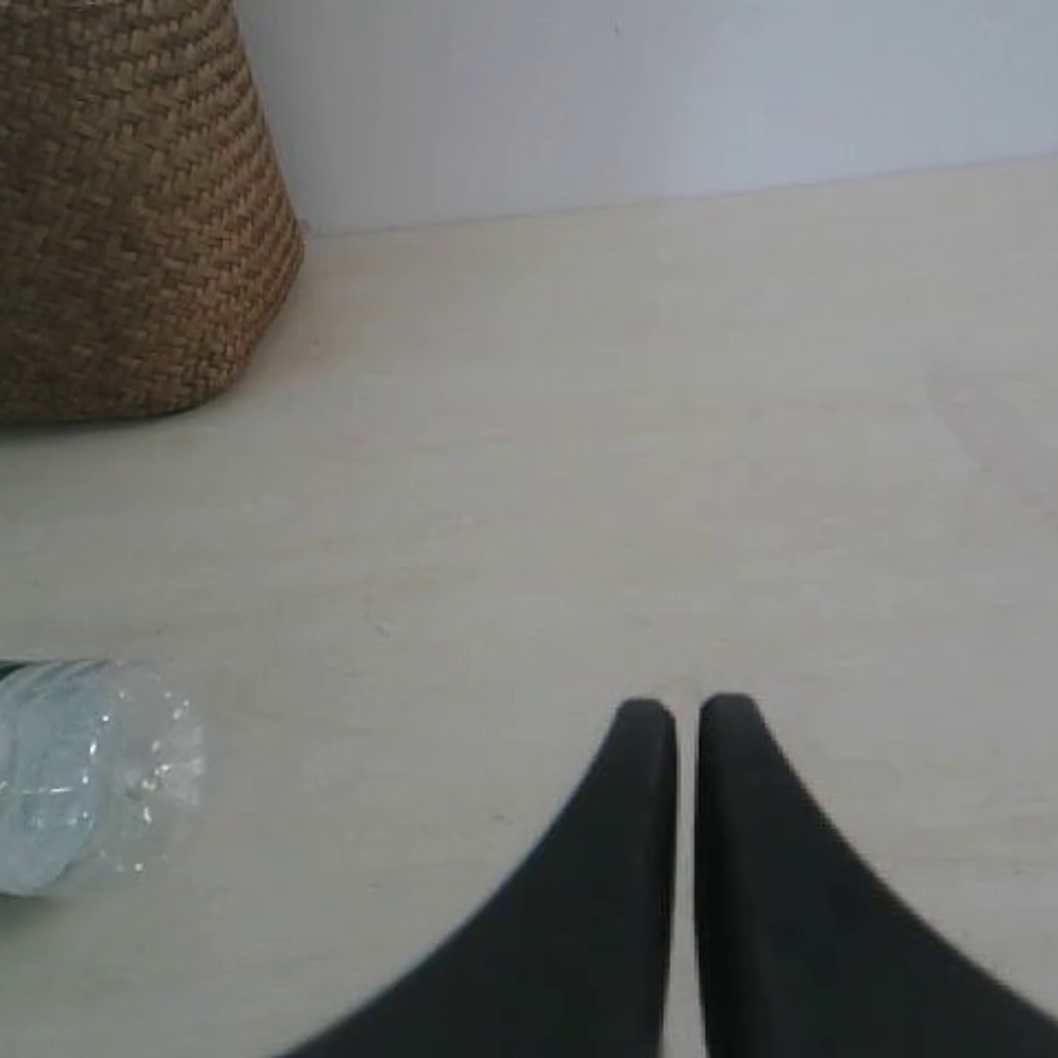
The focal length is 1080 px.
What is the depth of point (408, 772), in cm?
32.8
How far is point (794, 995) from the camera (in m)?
0.07
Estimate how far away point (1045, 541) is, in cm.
38.2
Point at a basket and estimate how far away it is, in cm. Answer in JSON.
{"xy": [120, 221], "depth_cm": 45.2}
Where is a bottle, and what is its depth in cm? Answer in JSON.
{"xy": [89, 772], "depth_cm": 28.9}
